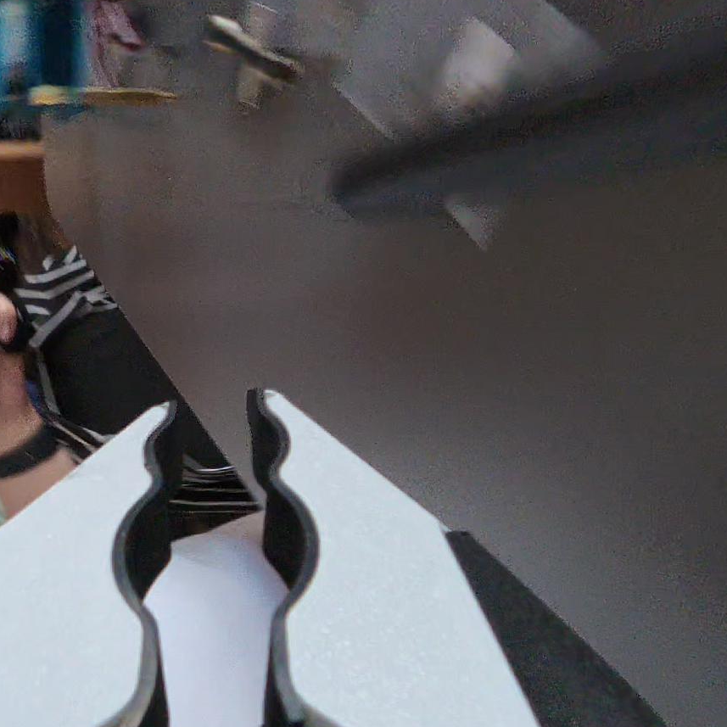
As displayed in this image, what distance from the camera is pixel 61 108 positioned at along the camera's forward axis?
274 millimetres

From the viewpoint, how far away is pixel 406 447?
0.189 metres

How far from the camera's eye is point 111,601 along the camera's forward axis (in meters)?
0.076

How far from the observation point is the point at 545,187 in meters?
0.147

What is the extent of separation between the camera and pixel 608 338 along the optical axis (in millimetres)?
137

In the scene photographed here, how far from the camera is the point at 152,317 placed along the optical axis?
1.210 ft

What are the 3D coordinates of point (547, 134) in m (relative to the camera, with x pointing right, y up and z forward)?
(0.031, 0.040, 0.143)

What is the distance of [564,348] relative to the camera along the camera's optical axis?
0.477ft

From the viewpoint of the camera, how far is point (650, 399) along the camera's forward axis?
131 mm

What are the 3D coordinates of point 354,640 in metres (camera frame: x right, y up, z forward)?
(-0.002, -0.032, 0.077)

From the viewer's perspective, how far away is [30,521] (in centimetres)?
8.8
